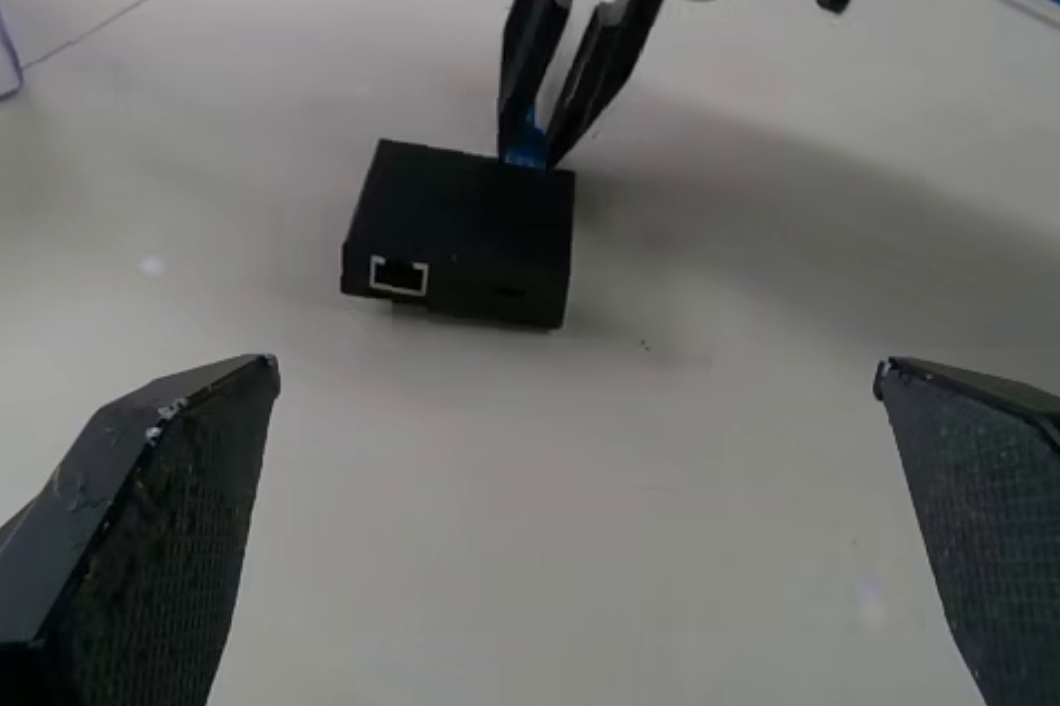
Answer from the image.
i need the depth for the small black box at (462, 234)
Its depth is about 20.8 cm.
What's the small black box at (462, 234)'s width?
5.2 cm wide.
